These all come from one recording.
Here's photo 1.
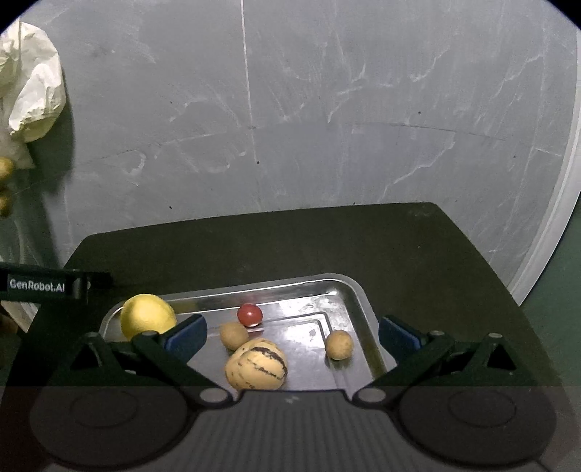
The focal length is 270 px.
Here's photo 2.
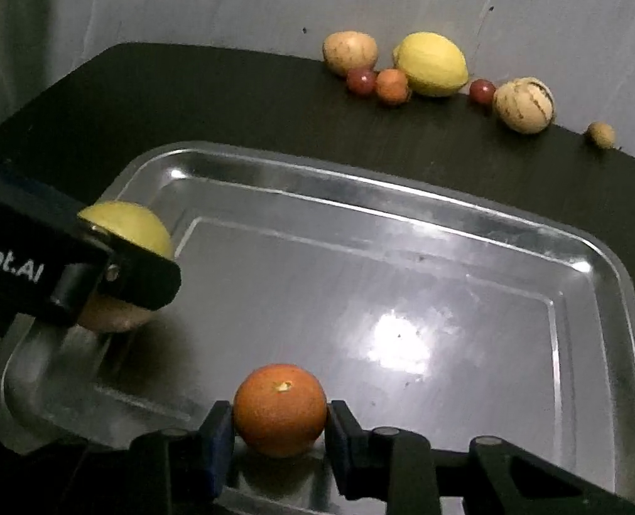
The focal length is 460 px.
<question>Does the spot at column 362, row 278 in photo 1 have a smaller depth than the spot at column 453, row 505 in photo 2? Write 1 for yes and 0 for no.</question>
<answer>0</answer>
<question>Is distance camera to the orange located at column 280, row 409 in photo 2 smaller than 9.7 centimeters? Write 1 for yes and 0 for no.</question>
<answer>0</answer>
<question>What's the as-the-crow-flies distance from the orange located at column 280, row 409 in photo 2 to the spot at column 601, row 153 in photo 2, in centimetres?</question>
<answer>about 38.1 centimeters</answer>
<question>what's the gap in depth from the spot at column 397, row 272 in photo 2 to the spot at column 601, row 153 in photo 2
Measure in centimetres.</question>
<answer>about 11.0 centimeters</answer>
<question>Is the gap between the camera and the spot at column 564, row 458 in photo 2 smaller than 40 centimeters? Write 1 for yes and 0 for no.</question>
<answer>1</answer>
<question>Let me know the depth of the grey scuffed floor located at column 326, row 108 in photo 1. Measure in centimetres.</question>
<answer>about 34.8 centimeters</answer>
